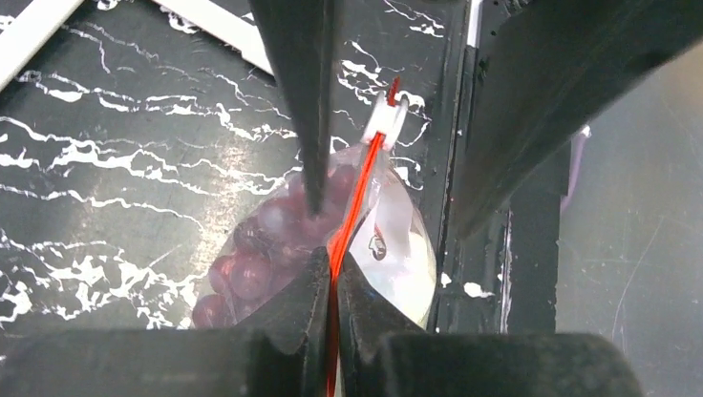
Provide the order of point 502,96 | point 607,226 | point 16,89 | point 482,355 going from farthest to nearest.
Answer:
point 607,226, point 16,89, point 502,96, point 482,355

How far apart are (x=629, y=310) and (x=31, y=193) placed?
0.569 meters

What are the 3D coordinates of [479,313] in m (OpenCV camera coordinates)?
(0.120, 0.109, 0.389)

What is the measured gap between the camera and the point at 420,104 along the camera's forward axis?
430 mm

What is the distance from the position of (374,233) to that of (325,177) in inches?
1.65

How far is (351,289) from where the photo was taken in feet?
0.337

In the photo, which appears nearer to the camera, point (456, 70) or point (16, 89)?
point (16, 89)

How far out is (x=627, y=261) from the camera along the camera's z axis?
0.430 m

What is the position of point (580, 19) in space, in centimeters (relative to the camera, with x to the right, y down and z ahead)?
(4.8, -3.7, 8.8)

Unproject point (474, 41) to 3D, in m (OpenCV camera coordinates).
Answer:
(0.135, -0.173, 0.461)

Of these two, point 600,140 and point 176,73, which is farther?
point 600,140

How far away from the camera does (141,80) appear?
0.380m

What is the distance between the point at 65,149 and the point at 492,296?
411 millimetres

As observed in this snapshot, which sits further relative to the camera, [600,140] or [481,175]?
[600,140]

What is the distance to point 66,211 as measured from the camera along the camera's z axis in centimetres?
34.0

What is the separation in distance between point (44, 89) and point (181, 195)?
157mm

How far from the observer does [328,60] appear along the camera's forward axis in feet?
0.313

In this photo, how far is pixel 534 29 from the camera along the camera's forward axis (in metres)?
0.109

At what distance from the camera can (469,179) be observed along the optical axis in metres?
0.138

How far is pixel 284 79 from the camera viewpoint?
10.0 centimetres

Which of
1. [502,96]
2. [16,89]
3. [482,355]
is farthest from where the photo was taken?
[16,89]

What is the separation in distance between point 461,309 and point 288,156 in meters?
0.217

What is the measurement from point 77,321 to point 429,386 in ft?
1.241
